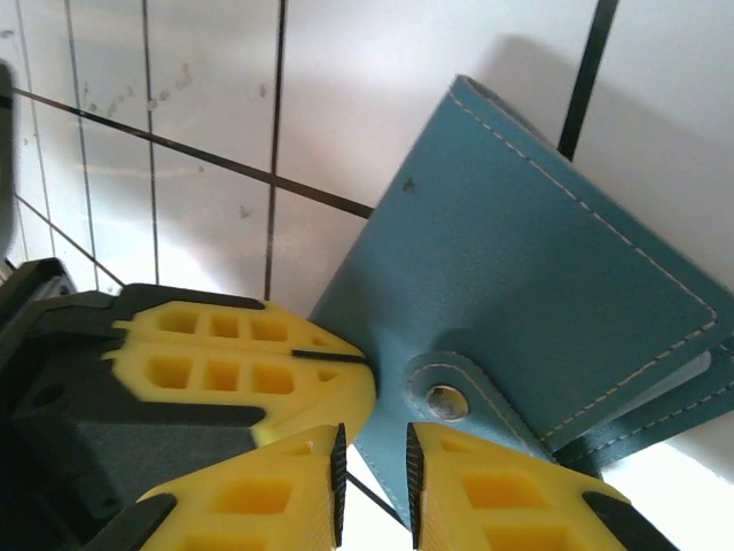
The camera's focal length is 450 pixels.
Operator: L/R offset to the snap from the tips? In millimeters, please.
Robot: Right: 16 mm
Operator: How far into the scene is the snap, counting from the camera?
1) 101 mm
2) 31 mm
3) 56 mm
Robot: 1
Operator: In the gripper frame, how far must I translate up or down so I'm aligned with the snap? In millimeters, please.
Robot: Up: 3 mm
